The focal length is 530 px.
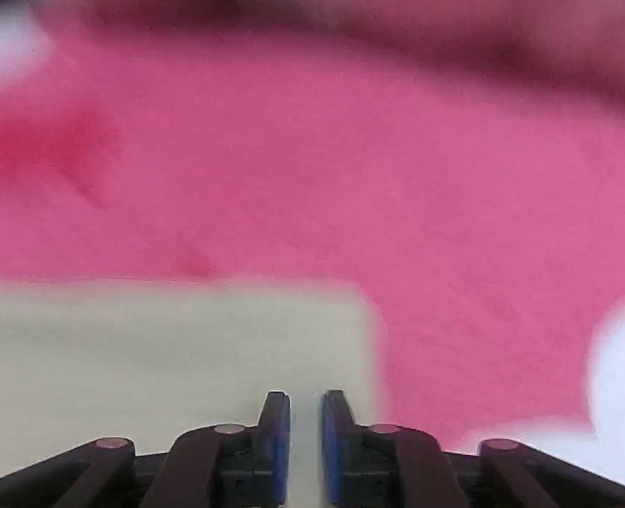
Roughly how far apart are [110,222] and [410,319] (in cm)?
12.7

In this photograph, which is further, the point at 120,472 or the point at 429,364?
the point at 429,364

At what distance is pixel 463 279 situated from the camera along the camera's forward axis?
0.186m

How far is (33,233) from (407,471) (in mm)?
192

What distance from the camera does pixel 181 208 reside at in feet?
0.699

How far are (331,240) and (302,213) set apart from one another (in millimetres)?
18

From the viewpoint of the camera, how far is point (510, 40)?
0.265 meters

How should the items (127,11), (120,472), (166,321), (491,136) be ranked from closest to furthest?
(120,472)
(166,321)
(491,136)
(127,11)

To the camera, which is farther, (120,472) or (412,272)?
(412,272)

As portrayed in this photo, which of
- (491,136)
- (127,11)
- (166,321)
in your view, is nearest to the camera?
(166,321)

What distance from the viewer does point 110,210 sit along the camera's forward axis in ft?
0.703

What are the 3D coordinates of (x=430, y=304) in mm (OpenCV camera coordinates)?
(41, 17, 180)

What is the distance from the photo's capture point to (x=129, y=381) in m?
0.153

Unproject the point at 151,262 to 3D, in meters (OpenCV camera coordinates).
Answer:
(-0.061, 0.003, 0.194)

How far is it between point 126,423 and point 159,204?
0.100 m

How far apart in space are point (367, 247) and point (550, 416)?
0.088 meters

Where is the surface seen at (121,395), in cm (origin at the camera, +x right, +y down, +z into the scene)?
(-5.8, 4.2, 15.0)

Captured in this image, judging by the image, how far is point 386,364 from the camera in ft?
0.547

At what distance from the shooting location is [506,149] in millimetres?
224

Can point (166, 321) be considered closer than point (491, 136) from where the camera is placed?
Yes

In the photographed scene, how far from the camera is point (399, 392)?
16.1cm

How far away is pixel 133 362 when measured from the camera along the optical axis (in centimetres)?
15.6

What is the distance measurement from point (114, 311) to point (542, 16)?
253mm
